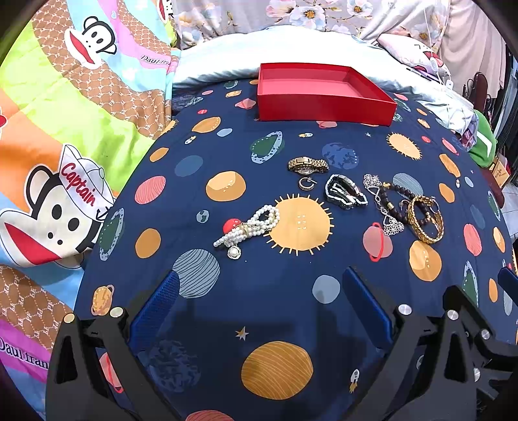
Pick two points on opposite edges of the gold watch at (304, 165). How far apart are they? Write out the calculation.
Actual size ~ 4.8 cm
Edges: (287, 165), (328, 165)
Apparent size = 328 - 287 = 41 px
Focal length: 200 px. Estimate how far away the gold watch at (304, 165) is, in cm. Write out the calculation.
Depth = focal length * actual size / apparent size = 200 * 4.8 / 41 = 23.4 cm
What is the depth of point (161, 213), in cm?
21.0
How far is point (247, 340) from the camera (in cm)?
13.2
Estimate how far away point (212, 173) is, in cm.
23.9
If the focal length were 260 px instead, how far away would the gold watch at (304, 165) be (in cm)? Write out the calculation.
Depth = focal length * actual size / apparent size = 260 * 4.8 / 41 = 30.4 cm
